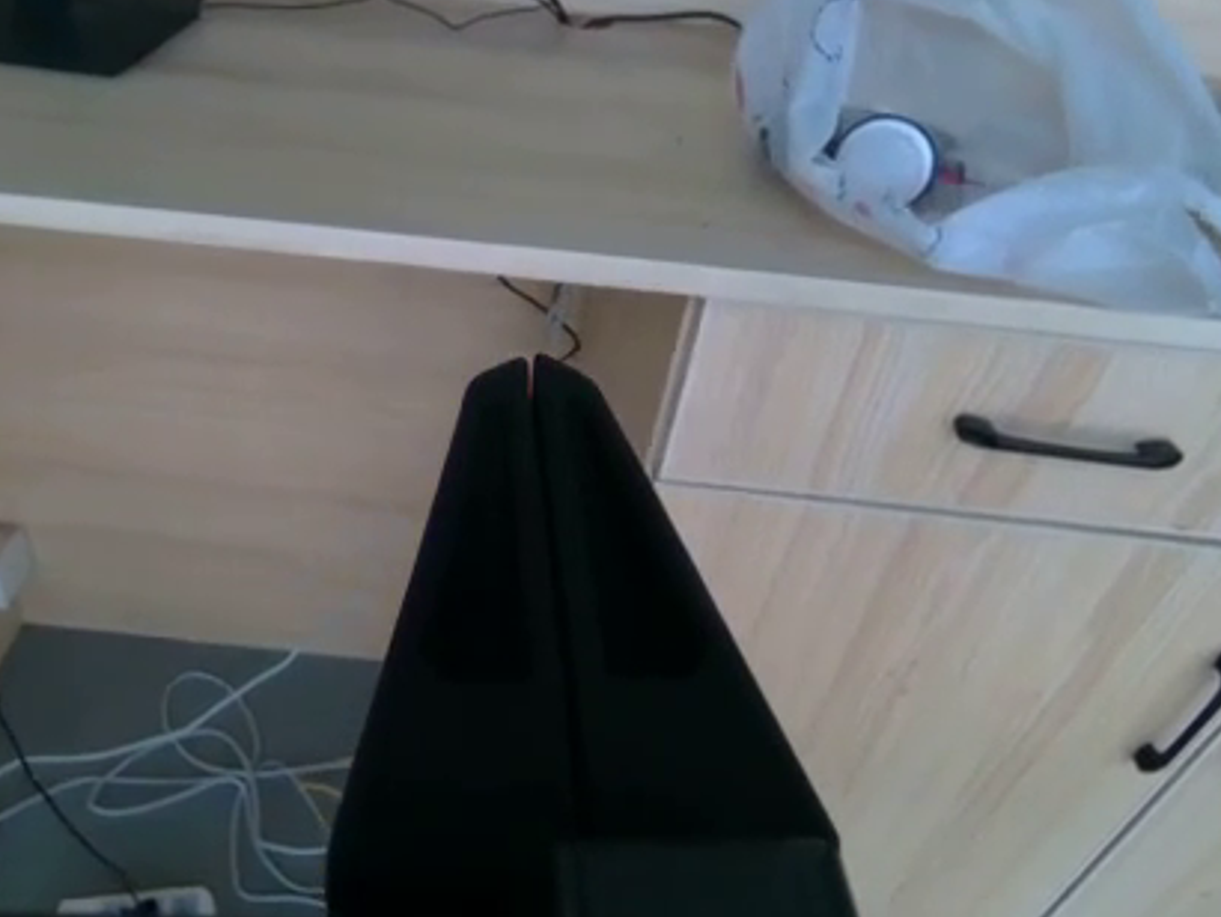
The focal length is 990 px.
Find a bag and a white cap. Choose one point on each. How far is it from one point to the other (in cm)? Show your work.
Bag: at (960, 19), depth ≈ 69.4 cm
White cap: at (888, 156), depth ≈ 57.3 cm
Difference in the image plane ≈ 16.6 cm
Depth difference = 69.4 − 57.3 = 12.1 cm
Total distance = √(difference in the image plane² + depth difference²) = √(16.6² + 12.1²) = 20.5 cm
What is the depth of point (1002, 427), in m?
0.583
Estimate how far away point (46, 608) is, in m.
1.437
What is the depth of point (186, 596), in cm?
141.3
